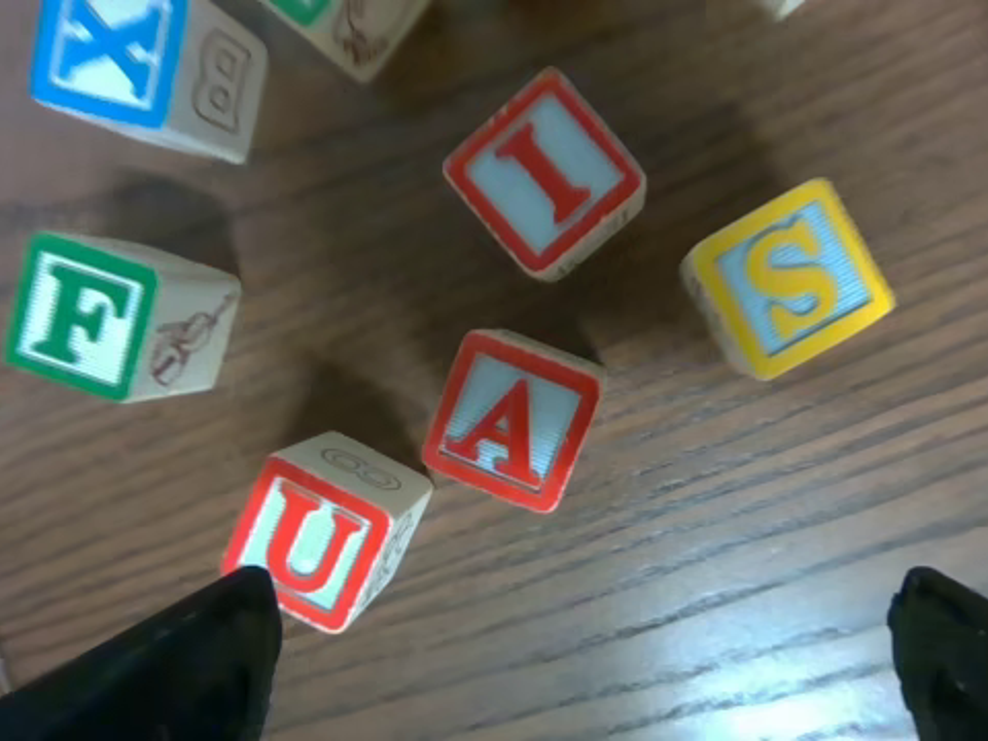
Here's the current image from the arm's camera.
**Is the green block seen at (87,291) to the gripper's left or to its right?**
Left

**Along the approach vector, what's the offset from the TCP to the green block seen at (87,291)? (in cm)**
Around 6.3 cm

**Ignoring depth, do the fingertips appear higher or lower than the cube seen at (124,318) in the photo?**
Lower

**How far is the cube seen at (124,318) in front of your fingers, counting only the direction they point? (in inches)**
Around 2.4 in

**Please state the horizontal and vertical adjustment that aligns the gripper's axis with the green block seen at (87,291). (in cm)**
Left by 10.4 cm, up by 2.6 cm

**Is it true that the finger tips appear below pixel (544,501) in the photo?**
Yes

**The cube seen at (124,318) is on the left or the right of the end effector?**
Left

